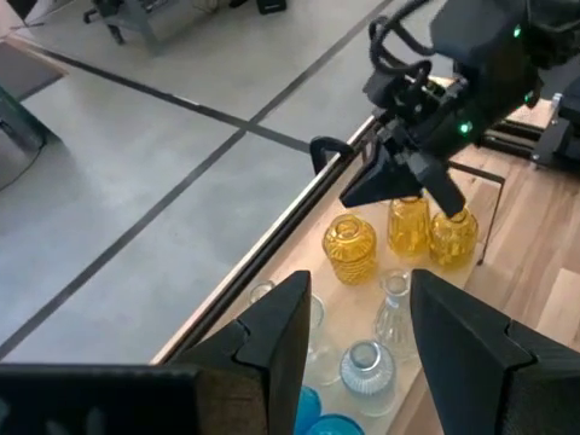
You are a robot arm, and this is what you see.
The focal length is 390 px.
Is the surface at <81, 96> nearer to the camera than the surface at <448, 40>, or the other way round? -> surface at <448, 40>
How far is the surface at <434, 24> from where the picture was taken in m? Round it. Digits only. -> 0.3
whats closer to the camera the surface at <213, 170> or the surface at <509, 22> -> surface at <509, 22>
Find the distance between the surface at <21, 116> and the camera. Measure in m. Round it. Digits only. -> 2.7
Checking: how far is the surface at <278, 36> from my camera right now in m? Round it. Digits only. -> 3.1
